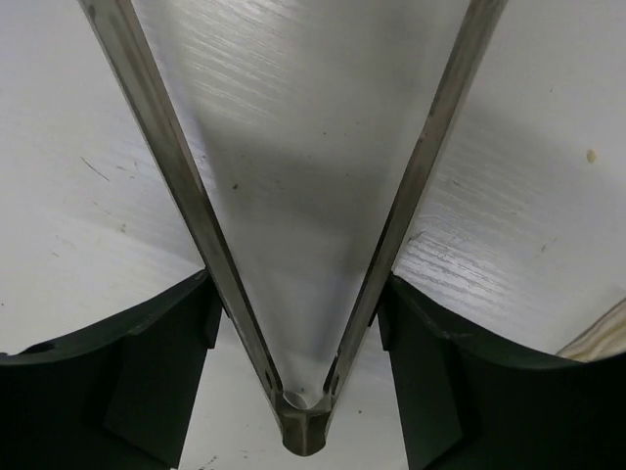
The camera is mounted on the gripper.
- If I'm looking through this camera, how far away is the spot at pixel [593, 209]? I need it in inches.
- I'd estimate 5.2 in.
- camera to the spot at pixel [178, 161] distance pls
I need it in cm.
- It's 12.7 cm away.
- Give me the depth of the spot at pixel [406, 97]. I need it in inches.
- I'd say 4.6 in.
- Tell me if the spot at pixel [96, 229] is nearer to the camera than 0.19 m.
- Yep.
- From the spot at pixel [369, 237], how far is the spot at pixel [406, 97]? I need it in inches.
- I'd say 2.0 in.
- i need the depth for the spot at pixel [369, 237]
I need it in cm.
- Looks like 14.3 cm.
